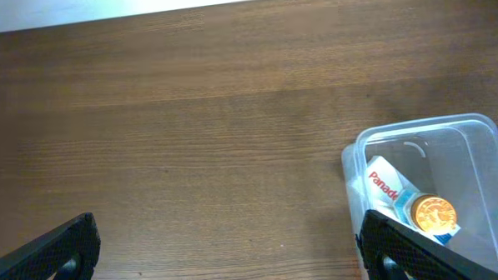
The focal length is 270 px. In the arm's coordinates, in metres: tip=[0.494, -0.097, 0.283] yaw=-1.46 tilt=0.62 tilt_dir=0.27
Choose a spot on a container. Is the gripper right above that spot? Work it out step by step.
Container: at (440, 149)
Spot straight below the gripper: (253, 186)
Offset right in the picture ≈ 0.245 m
Offset up in the picture ≈ 0.050 m
Picture right, in the arm's axes = (cos(yaw), sin(yaw)) = (cos(-1.46), sin(-1.46)) = (0.111, -0.994)
Picture up, in the arm's axes = (-sin(yaw), cos(yaw)) = (0.994, 0.111)
Move = offset right × picture right + offset up × picture up = 0.245 × (0.111, -0.994) + 0.050 × (0.994, 0.111) = (0.077, -0.238) m
New position = tip + move = (0.494, -0.097) + (0.077, -0.238) = (0.571, -0.335) m
Length of the move = √(0.077² + (-0.238)²) = 0.250 m
Lined up (within 0.02 m)? 0.250 ≥ 0.02, so no
